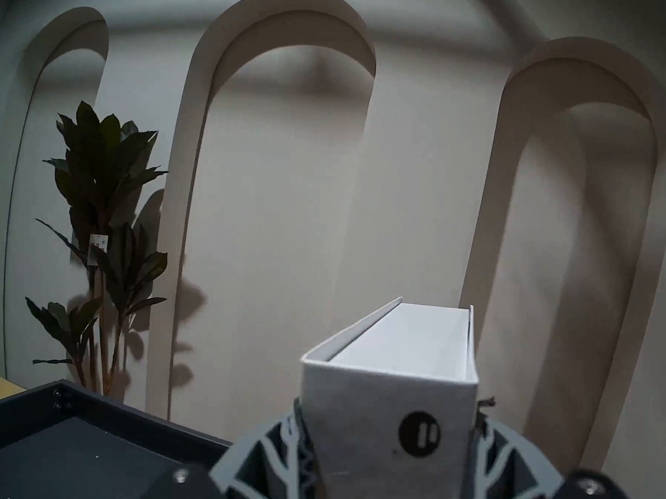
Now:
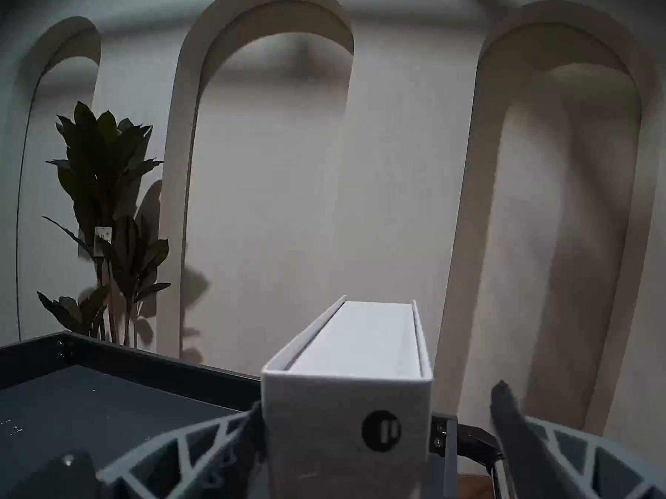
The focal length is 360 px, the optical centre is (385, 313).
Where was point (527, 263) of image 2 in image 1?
[534, 301]
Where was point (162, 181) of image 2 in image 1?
[164, 190]
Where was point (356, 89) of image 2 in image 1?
[375, 113]
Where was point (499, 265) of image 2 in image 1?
[506, 301]
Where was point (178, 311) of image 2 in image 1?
[171, 326]
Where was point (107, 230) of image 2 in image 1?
[103, 238]
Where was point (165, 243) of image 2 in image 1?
[163, 257]
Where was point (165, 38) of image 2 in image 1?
[177, 39]
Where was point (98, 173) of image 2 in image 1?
[98, 179]
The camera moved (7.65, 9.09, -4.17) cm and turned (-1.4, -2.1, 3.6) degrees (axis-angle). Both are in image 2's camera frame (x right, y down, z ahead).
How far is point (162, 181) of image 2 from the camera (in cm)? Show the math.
In image 1: (164, 190)
Lens distortion: too large to triangulate
Depth by eye ~ 148.1 cm
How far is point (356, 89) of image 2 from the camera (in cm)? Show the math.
In image 1: (375, 113)
Lens distortion: too large to triangulate
Depth by eye ~ 135.4 cm
